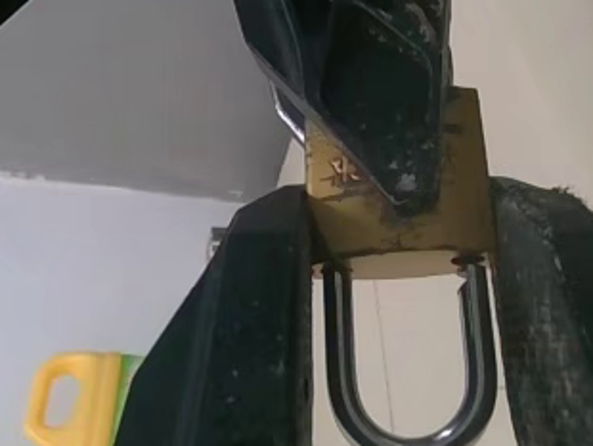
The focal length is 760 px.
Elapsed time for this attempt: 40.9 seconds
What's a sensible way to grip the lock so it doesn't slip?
Firmly, by the sides of its body

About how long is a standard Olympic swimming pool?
50 metres

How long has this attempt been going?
40.9 seconds

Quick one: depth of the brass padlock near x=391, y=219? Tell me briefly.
The brass padlock near x=391, y=219 sits about 9.2 cm away.

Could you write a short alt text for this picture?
A robot gripper's dark fingers hold a brass padlock with a shiny metal shackle.

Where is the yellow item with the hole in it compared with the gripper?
It is to the left of the gripper, near the bottom corner of the photo.

